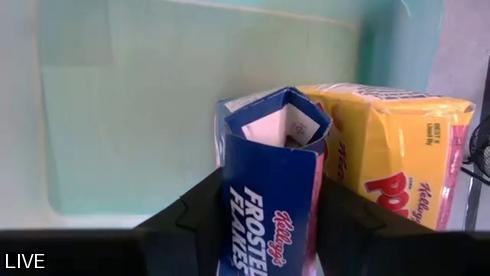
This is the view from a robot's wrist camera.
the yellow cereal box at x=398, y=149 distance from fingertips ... 2.0 in
